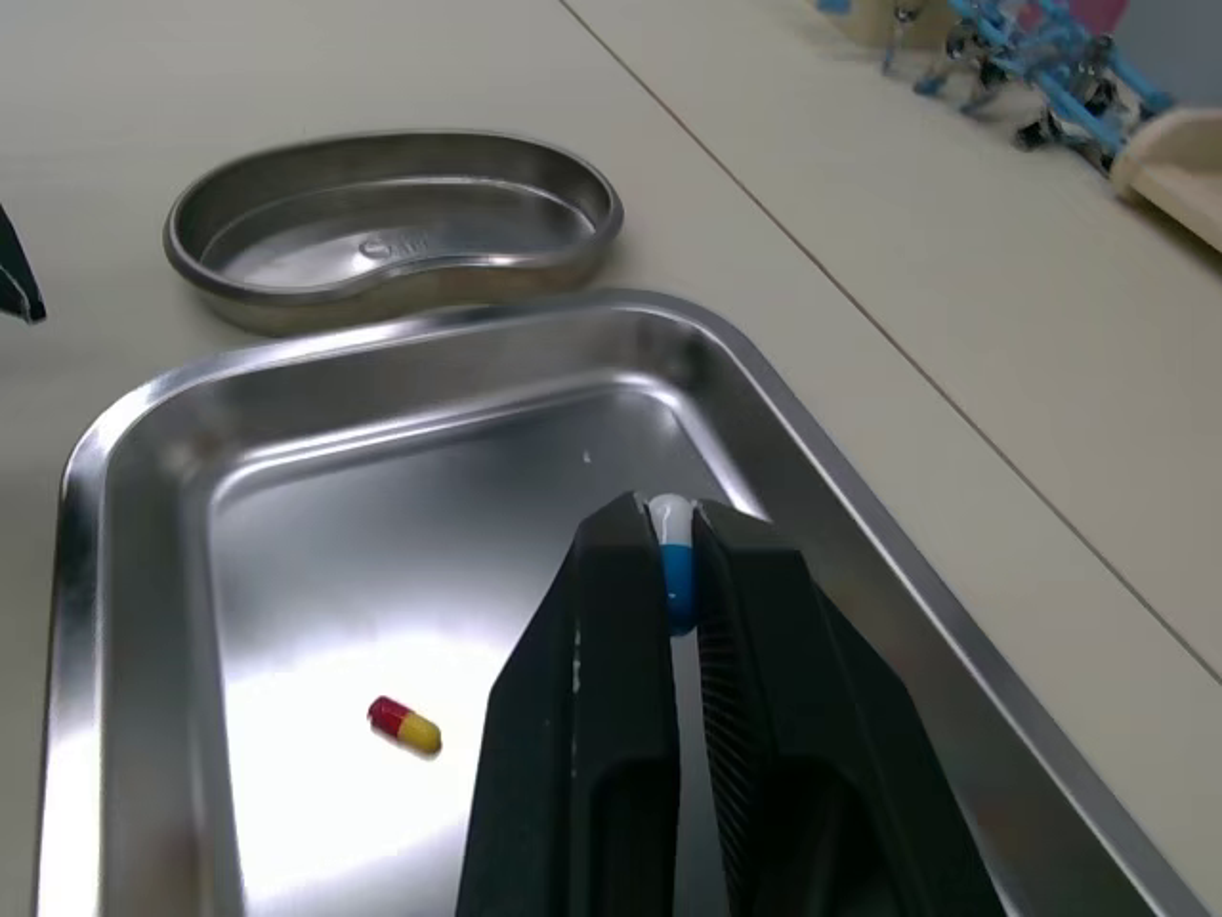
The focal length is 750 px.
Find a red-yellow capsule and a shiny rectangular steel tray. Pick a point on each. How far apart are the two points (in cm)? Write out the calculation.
Red-yellow capsule: pixel (396, 721), depth ≈ 18.3 cm
Shiny rectangular steel tray: pixel (316, 526), depth ≈ 22.3 cm
Difference across the image ≈ 5.7 cm
Depth difference = 22.3 - 18.3 = 4.0 cm
Total distance = √(difference across the image² + depth difference²) = √(5.7² + 4.0²) = 7.0 cm
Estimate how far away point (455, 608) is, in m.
0.21
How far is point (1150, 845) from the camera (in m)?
0.16
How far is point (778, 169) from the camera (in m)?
0.40
